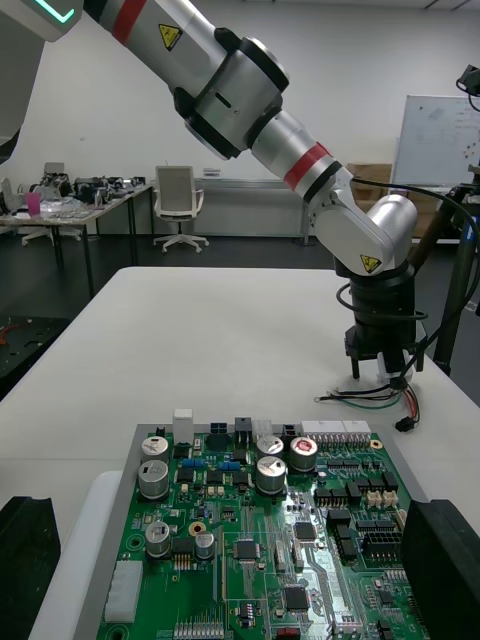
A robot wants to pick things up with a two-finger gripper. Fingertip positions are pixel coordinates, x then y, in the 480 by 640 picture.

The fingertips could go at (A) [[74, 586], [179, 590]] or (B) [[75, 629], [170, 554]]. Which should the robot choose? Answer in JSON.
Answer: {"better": "A", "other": "blocked"}

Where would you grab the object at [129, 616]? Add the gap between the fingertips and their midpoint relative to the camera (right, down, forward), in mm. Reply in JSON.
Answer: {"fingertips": [[88, 593], [163, 594]], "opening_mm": 35, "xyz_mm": [-51, 128, 182]}

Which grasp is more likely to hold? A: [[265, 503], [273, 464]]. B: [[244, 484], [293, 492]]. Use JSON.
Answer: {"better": "B", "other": "blocked"}

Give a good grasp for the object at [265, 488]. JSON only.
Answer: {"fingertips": [[238, 477], [301, 485]]}

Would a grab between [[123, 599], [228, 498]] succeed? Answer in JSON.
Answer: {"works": false, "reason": "blocked"}

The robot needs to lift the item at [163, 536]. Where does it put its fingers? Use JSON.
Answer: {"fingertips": [[136, 515], [222, 590]]}

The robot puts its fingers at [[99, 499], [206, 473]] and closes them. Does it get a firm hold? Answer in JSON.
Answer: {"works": true}

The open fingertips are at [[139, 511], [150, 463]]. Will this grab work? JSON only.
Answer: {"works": false, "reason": "blocked"}

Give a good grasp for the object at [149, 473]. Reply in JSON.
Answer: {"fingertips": [[121, 491], [187, 480]]}

